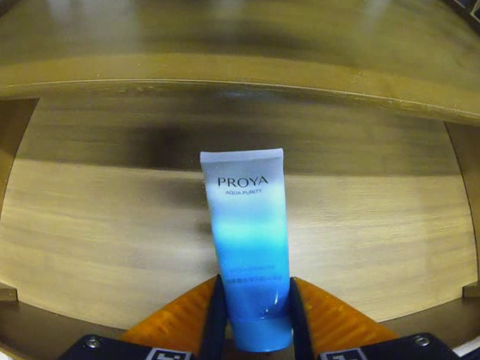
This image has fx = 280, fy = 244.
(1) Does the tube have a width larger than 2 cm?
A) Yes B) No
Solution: A
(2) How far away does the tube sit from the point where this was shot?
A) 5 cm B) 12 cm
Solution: B
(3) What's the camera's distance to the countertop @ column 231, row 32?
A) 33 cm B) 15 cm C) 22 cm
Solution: B
